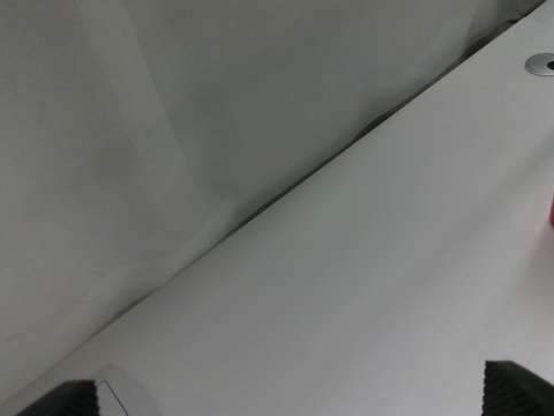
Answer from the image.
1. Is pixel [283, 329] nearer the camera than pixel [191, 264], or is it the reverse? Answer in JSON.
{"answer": "pixel [283, 329]"}
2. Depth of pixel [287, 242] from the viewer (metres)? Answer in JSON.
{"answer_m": 0.531}
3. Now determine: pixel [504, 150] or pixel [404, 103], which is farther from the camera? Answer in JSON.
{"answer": "pixel [404, 103]"}
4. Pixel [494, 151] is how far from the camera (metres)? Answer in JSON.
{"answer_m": 0.531}
